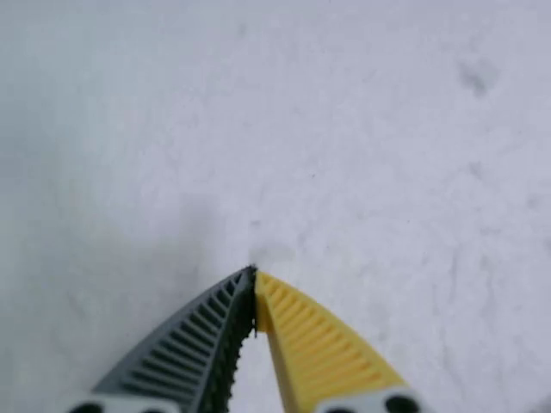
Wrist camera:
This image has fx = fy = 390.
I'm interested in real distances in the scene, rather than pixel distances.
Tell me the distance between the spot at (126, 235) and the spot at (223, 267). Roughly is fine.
About 42 mm
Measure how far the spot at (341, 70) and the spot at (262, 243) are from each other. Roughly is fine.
About 94 mm
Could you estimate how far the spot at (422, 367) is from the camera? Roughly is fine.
About 150 mm
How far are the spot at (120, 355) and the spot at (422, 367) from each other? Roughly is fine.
About 115 mm
